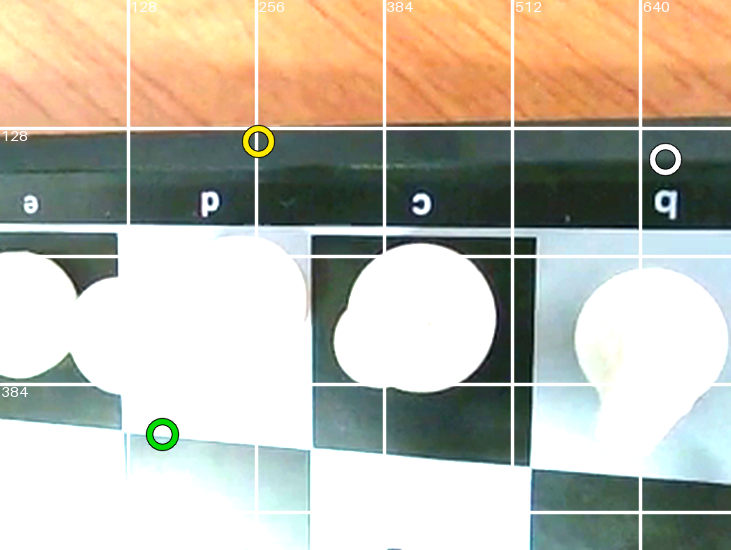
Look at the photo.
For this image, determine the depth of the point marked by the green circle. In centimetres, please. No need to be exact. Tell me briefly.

Maybe 13 cm.

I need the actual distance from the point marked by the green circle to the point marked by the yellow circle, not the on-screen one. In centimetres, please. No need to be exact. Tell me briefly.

5 cm or so.

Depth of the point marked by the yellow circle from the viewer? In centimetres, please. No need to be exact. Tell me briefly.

13 cm from the camera.

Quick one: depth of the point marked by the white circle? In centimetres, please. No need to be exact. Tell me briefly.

Somewhere near 11 cm.

